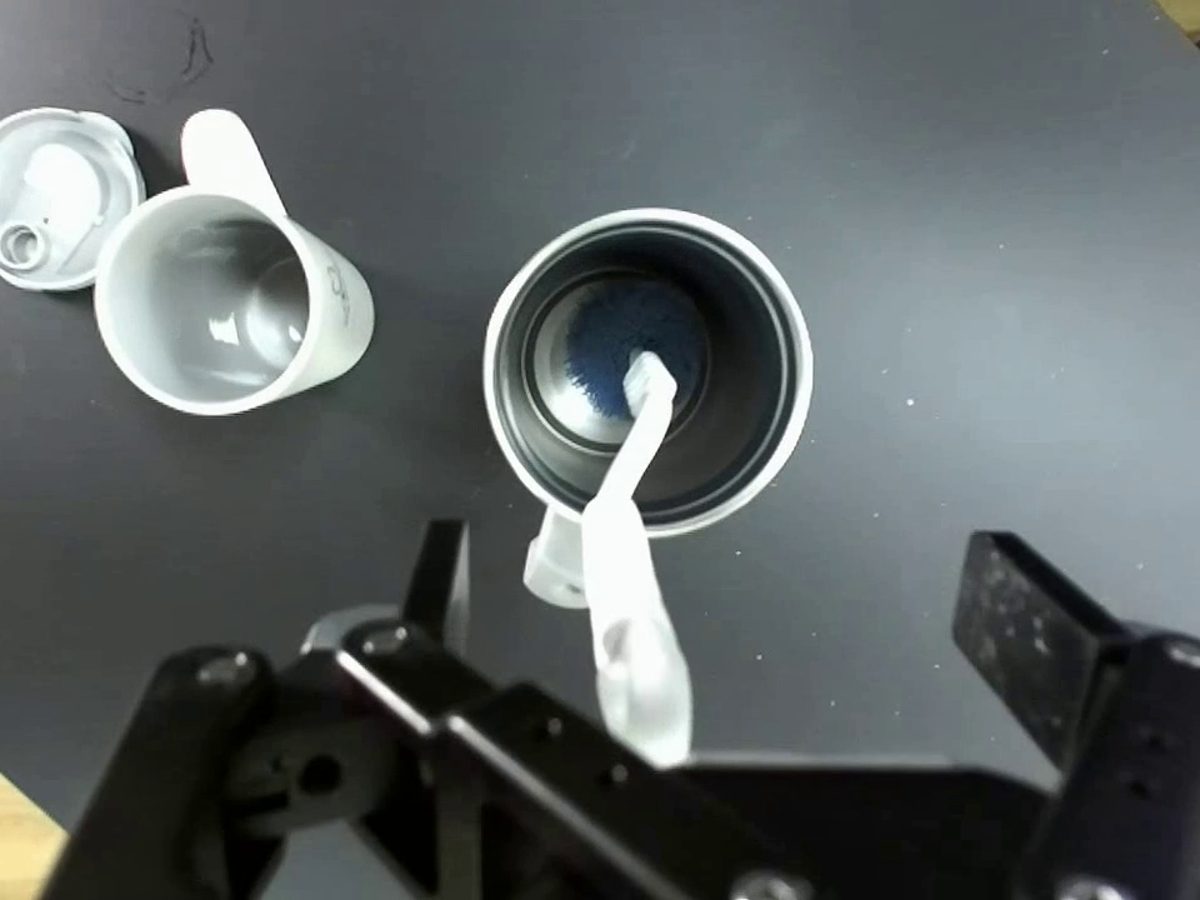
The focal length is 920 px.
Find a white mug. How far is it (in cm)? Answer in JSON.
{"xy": [233, 301], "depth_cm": 44.7}
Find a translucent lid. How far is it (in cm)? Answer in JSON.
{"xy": [49, 183], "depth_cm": 45.0}
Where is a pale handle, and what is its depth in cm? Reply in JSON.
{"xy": [221, 158], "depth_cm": 36.3}
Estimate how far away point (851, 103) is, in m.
0.443
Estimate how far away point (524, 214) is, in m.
0.455
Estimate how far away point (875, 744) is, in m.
0.483
